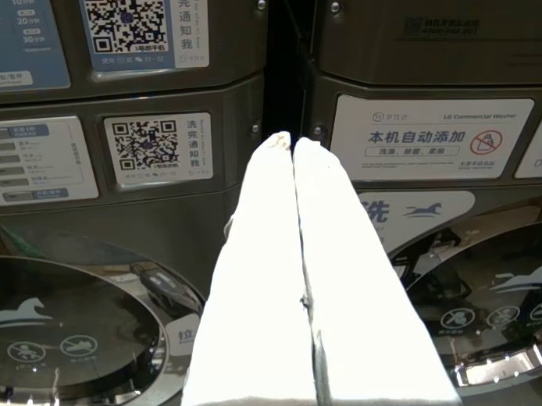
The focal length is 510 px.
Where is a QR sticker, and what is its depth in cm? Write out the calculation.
Pixel: (158, 147)
Endpoints: (110, 154), (211, 148)
Apparent size = √((211 - 110)² + (154 - 148)²) = 101 px
Real size ≈ 10.1 cm
Distance from the camera = focal length · real size / apparent size = 510 · 10.1 / 101 = 51.0 cm
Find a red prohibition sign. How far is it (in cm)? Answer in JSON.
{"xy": [486, 144], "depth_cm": 54.0}
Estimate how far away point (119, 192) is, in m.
0.55
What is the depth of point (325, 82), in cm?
50.5
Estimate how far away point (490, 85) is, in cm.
49.0
